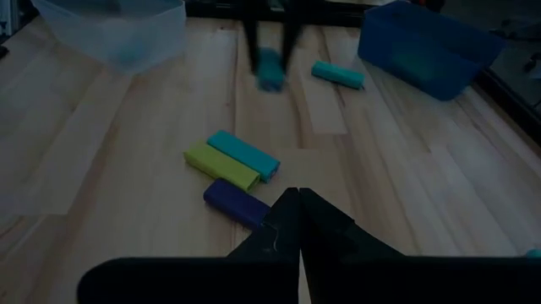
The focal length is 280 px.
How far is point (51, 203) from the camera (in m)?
0.237
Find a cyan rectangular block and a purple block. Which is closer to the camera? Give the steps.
Cyan rectangular block: at (247, 154), depth ≈ 27.8 cm
Purple block: at (224, 197), depth ≈ 24.4 cm
Comparison: 24.4 < 27.8
Answer: purple block
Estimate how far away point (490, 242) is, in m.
0.251
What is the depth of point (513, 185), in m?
0.301
